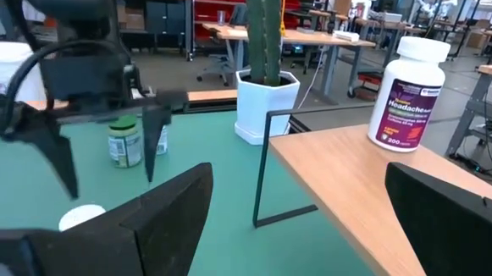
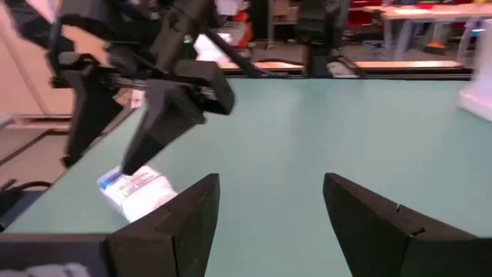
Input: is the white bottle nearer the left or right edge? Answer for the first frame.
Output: right
